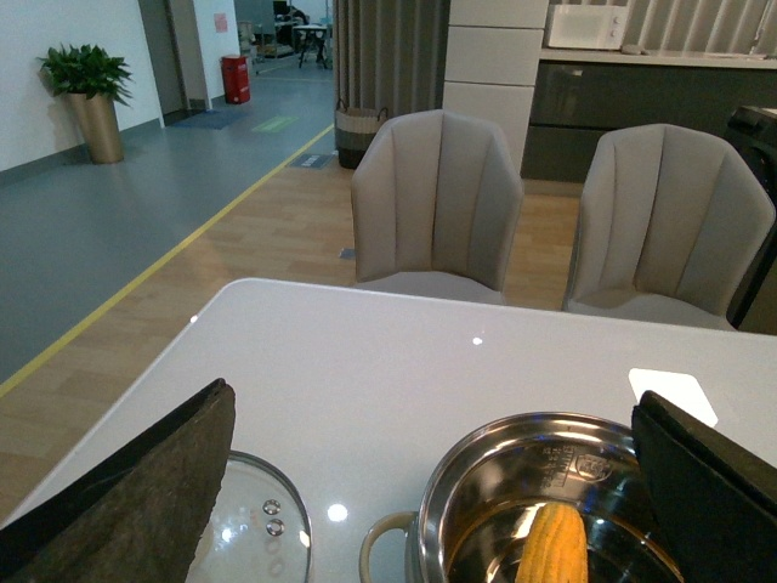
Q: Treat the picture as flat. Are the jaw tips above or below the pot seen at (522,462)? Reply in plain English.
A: In the picture, the jaw tips are above the pot seen at (522,462).
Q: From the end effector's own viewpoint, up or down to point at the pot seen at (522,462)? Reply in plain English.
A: For the jaws to point directly at the pot seen at (522,462), the camera frame direction is down.
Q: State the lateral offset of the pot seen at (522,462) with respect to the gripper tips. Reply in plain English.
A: The lateral shift required before the jaws line up with the pot seen at (522,462) is 0.100 m to the right.
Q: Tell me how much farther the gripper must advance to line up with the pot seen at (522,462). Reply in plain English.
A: Ignoring sideways offset, the pot seen at (522,462) is ahead of the fingertips along the approach axis by 0.192 m.
